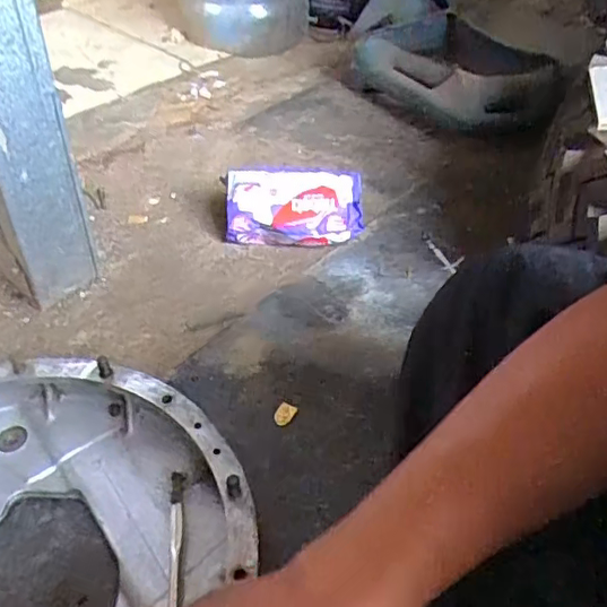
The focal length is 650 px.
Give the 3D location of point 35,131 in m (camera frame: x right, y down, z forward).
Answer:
(-0.230, -0.148, 0.556)

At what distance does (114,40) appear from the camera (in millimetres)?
1052

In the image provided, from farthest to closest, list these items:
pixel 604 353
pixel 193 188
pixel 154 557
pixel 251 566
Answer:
pixel 193 188 > pixel 154 557 > pixel 251 566 > pixel 604 353

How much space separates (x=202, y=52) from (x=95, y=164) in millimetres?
324

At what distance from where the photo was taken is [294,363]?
63.1cm

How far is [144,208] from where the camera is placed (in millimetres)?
801

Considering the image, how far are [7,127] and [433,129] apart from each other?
58.0cm

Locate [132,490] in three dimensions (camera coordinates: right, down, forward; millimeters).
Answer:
(-138, 150, 522)

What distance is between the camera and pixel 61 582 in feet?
1.592

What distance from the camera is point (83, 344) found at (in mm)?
650

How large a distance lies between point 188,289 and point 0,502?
0.932 feet

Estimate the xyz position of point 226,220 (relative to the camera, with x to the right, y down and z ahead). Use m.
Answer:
(-0.091, -0.098, 0.765)

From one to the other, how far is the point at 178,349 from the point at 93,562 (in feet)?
0.711

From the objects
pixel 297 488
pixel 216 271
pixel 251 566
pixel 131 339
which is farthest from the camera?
pixel 216 271

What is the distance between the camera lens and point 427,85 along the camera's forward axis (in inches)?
34.82

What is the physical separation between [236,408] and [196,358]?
0.071 meters

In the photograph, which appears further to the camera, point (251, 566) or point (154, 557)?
point (154, 557)

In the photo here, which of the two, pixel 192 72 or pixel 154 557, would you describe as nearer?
pixel 154 557

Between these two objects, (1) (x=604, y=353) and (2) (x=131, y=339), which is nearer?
(1) (x=604, y=353)

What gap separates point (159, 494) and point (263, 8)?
2.573 feet

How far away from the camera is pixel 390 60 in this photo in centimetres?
89.4

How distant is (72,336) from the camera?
65.3cm

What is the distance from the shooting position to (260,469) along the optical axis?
1.858 feet
